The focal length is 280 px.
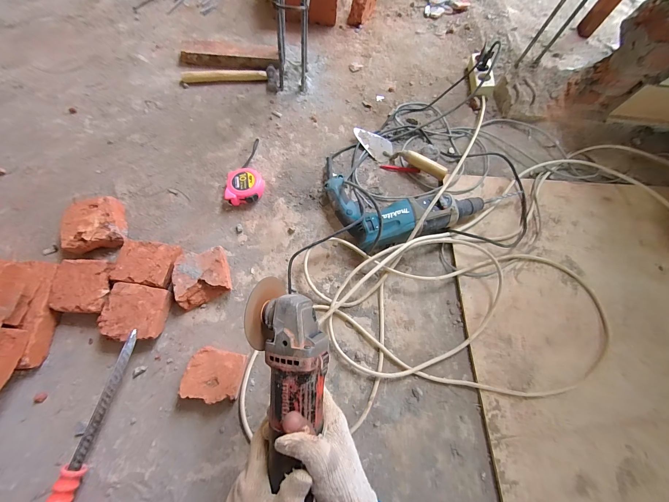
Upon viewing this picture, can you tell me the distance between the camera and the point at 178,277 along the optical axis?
573mm

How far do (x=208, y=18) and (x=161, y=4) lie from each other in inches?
5.23

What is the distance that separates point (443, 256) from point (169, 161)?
722 mm

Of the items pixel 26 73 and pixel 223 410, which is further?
pixel 26 73

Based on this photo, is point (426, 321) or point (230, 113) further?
point (230, 113)

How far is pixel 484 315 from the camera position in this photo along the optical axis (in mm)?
637

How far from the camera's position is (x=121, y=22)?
79.9 cm

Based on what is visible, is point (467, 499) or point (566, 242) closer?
point (467, 499)

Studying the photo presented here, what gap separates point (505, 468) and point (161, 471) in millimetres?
630

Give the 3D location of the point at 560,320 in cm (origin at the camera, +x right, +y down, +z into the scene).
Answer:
(52.3, 16.0, 65.3)

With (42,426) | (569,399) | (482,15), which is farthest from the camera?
(482,15)

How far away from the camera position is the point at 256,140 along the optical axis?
2.465ft

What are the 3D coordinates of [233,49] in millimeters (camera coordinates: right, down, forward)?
(-282, -560, 787)

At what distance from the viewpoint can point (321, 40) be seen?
0.881 metres

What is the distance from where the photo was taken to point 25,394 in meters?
0.513

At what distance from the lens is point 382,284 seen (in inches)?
25.45

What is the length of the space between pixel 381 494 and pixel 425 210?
0.571 metres

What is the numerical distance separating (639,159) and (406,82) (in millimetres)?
683

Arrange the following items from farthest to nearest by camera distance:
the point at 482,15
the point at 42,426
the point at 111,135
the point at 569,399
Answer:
the point at 482,15 > the point at 111,135 > the point at 569,399 > the point at 42,426

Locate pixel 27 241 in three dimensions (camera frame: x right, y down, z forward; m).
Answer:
(-0.651, -0.021, 0.599)

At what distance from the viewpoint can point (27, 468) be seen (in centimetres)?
47.4

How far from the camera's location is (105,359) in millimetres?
550

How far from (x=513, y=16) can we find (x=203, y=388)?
1.372 meters
